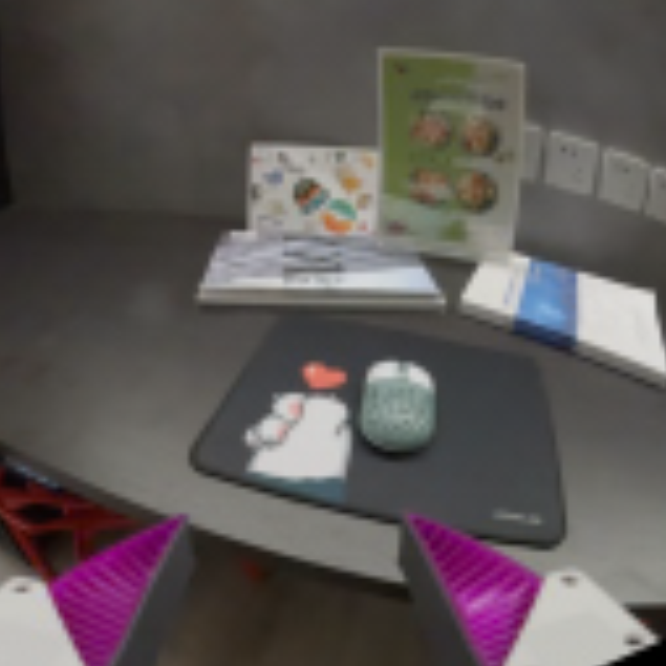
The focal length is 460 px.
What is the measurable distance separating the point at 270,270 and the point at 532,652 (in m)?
0.610

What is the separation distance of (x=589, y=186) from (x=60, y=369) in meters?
0.846

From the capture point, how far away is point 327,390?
446 mm

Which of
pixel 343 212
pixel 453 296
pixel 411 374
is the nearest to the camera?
pixel 411 374

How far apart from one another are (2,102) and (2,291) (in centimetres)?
68.6

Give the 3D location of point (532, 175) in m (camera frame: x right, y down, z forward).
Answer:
(0.349, -0.270, 0.707)

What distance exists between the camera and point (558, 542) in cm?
30.2

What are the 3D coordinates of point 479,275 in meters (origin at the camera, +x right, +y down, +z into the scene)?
(0.222, -0.087, 0.663)

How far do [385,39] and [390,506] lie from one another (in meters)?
0.702

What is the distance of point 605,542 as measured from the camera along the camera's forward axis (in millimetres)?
298

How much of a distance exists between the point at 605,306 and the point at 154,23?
949 millimetres

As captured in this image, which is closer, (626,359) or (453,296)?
(626,359)

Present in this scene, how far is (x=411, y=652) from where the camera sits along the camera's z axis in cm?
108.2

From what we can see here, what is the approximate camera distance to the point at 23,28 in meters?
0.728

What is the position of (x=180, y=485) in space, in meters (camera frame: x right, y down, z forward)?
(-0.117, 0.119, 0.332)

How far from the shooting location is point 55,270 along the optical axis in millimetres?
661

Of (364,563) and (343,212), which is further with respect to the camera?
(343,212)

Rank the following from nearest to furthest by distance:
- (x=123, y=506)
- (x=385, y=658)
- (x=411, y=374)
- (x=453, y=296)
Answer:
(x=123, y=506) → (x=411, y=374) → (x=453, y=296) → (x=385, y=658)

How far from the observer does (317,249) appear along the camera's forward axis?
0.726 m

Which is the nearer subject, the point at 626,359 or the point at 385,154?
the point at 626,359

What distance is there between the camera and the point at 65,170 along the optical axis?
915 millimetres

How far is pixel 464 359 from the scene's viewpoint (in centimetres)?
51.3

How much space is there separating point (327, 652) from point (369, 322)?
3.444ft
